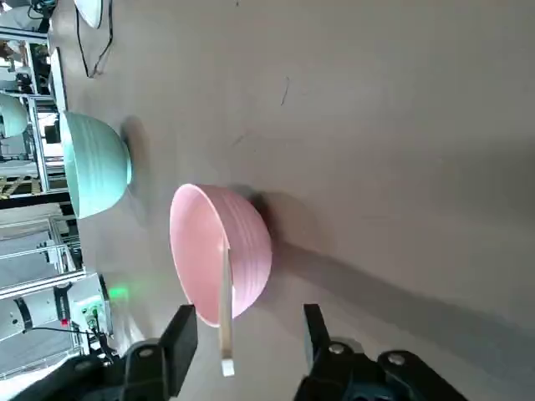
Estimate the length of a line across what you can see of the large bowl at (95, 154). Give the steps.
Physical size: about 16.5 cm
Edge pixels: (91, 117), (104, 210)
Size in pixels = sqrt((104 - 91)^2 + (210 - 117)^2) = 94 px
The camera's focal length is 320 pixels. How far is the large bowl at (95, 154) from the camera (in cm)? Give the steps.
Depth = focal length * physical size / size in pixels = 320 * 16.5 / 94 = 56.2 cm
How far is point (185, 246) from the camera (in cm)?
31.6
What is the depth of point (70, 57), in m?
1.016
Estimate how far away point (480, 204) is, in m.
0.144
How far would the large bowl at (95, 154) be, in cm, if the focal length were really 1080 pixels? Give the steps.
Depth = focal length * physical size / size in pixels = 1080 * 16.5 / 94 = 189.6 cm
